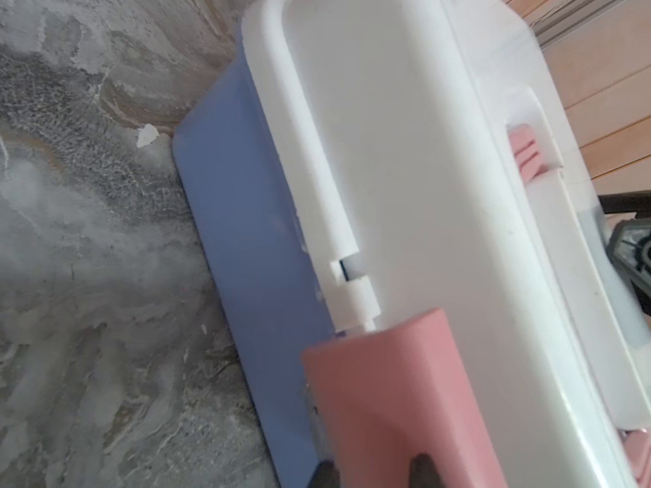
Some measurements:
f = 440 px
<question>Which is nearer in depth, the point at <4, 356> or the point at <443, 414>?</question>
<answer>the point at <443, 414></answer>
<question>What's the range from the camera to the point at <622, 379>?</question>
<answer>14.8 centimeters</answer>
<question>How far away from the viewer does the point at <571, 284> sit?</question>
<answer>15.2 centimeters</answer>
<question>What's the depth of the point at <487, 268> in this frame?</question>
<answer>10.9 centimeters</answer>
